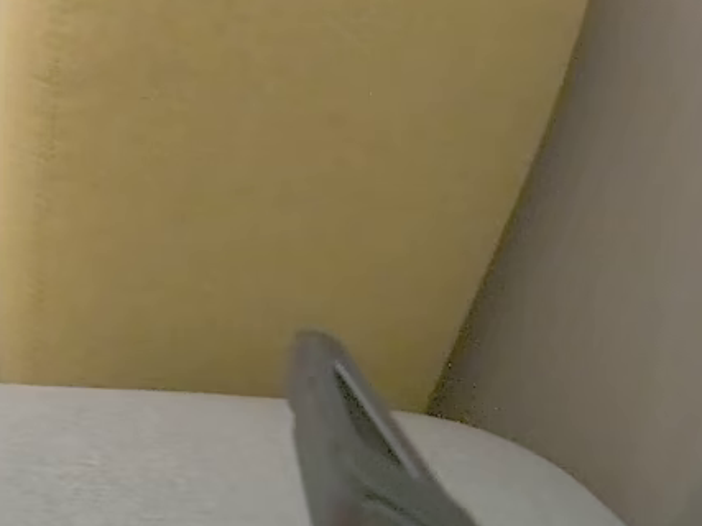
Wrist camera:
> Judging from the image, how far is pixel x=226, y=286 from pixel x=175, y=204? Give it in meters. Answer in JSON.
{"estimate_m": 0.06}
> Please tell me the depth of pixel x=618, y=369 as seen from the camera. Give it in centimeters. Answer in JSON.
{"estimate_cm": 48}
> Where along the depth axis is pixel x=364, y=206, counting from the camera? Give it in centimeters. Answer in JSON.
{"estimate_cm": 47}
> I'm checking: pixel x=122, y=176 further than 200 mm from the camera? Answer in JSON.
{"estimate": true}
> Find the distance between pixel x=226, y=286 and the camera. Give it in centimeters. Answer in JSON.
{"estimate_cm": 46}
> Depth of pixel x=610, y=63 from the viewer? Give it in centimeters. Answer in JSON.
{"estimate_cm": 50}
